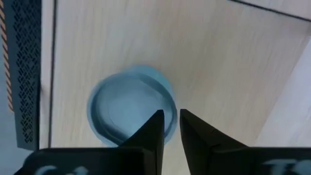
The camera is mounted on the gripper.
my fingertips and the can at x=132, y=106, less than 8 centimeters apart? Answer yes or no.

yes

